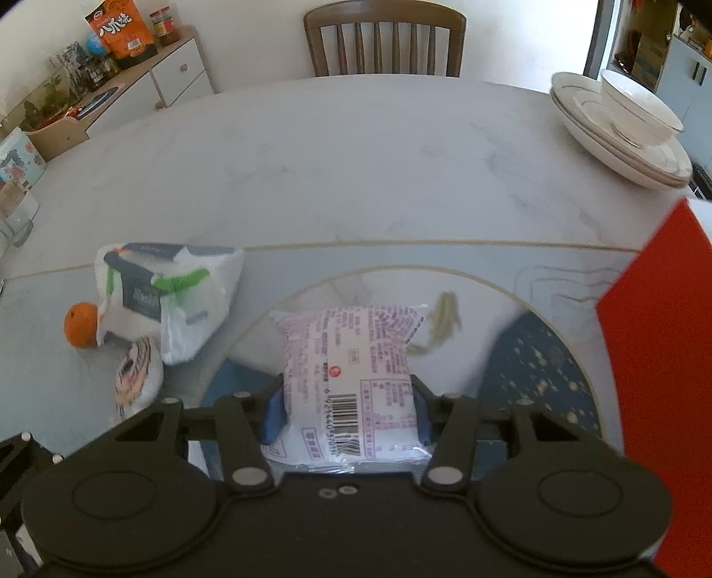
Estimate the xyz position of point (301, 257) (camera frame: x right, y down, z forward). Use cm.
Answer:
(-3.3, -3.1, 22.1)

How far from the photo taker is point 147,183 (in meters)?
0.296

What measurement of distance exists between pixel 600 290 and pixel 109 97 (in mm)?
862

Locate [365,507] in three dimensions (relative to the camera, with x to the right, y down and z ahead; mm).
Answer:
(3, 35, 49)

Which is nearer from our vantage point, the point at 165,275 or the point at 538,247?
the point at 165,275

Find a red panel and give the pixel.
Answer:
(659, 347)

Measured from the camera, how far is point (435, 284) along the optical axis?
20.2cm

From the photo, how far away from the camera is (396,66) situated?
805 mm

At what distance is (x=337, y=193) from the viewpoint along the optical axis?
0.821 feet

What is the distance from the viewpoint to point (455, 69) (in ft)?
2.383

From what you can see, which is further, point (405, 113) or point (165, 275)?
point (405, 113)

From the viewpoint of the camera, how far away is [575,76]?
268 millimetres

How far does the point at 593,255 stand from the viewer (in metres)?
0.202

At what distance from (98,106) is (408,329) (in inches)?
30.11

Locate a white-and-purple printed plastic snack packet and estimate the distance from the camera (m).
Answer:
(356, 382), 0.115 m

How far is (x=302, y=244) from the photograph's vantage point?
227 mm

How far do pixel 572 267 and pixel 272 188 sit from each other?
24.4 centimetres

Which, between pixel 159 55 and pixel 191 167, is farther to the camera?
pixel 159 55

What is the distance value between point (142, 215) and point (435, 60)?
0.902m
